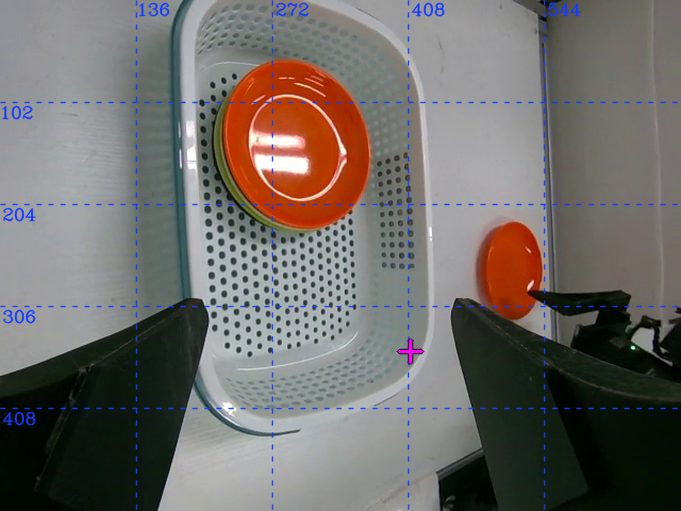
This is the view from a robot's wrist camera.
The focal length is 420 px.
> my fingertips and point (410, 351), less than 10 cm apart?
nope
